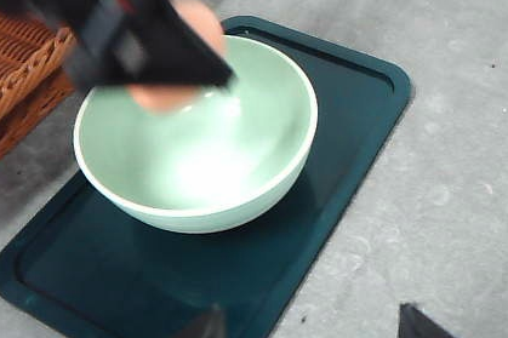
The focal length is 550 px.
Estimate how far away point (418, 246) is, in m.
0.33
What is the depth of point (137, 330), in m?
0.30
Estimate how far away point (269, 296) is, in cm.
30.6
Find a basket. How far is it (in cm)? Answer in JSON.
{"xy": [9, 59], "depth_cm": 42.1}
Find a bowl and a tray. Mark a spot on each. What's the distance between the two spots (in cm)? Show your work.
Bowl: pixel (199, 169), depth ≈ 35.1 cm
Tray: pixel (113, 281), depth ≈ 31.7 cm
Gap across the image ≈ 7.9 cm
Depth gap = 35.1 − 31.7 = 3.4 cm
Total distance = √(gap across the image² + depth gap²) = √(7.9² + 3.4²) = 8.6 cm
